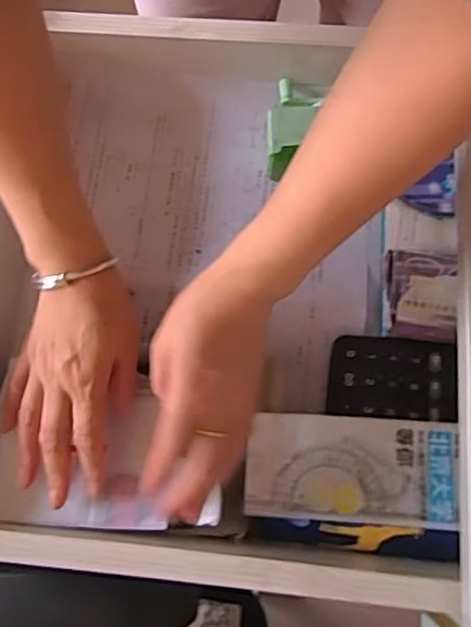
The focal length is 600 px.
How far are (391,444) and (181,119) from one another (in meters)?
0.338

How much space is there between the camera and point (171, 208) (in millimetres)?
551

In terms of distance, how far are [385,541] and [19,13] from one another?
1.420 ft

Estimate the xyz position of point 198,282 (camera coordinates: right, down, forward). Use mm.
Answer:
(-25, -22, 388)

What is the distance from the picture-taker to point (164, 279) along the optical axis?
21.18 inches

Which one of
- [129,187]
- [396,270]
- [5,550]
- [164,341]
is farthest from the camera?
[129,187]

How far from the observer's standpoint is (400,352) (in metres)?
0.504

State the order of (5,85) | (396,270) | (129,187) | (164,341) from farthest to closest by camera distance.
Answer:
1. (129,187)
2. (396,270)
3. (164,341)
4. (5,85)

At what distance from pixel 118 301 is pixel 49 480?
0.131 meters

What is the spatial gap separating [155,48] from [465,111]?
35.9 centimetres

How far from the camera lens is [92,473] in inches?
16.68

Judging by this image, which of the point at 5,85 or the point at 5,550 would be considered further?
the point at 5,550

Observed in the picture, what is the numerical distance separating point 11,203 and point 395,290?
30.1 cm

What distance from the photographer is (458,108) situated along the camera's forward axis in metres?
0.286

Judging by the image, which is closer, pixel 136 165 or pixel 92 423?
pixel 92 423

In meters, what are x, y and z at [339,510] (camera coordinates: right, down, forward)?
(0.073, 0.137, 0.457)

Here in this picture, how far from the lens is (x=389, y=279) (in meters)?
0.502

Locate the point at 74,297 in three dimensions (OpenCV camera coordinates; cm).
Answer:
(-10.9, -1.3, 40.5)

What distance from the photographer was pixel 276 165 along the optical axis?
1.690 ft

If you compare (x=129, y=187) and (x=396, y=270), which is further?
(x=129, y=187)

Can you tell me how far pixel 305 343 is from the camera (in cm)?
53.0

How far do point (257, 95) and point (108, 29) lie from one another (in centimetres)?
15.5

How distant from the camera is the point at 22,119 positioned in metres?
0.353
